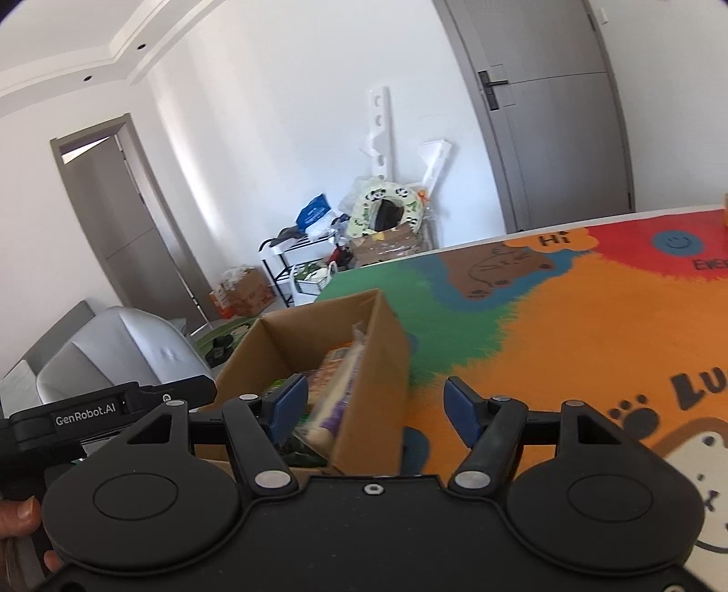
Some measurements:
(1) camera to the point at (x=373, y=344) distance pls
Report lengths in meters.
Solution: 0.26
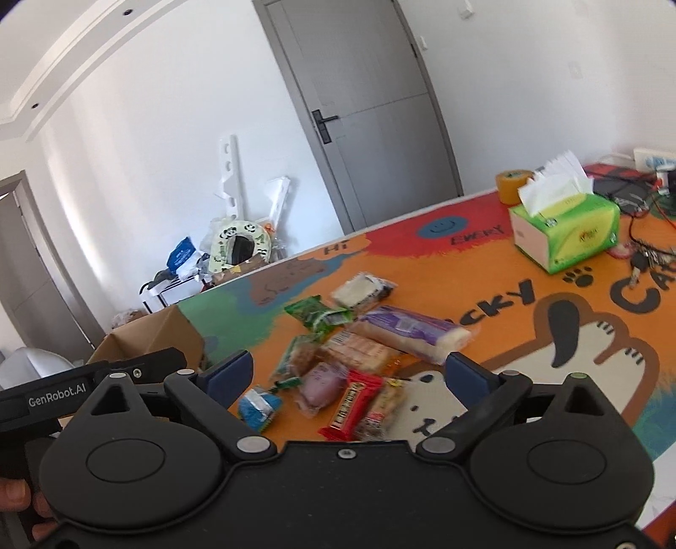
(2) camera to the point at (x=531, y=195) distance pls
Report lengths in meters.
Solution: 0.33
